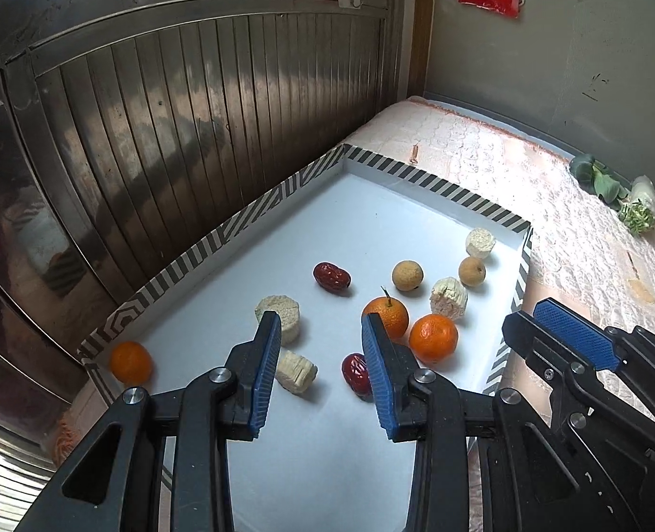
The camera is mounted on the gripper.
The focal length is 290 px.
What's the camera-distance offset of the surface at (517,138) beyond the surface at (438,172)?
[a] 7 centimeters
[b] 12 centimeters

[b] 12 centimeters

Depth reading at the surface at (466,144)?
[a] 43 centimeters
[b] 25 centimeters
[c] 73 centimeters

[a] 43 centimeters

Please tell me the depth of the surface at (454,295) as seen from the camera.
[a] 19 centimeters
[b] 10 centimeters
[c] 5 centimeters

[a] 19 centimeters

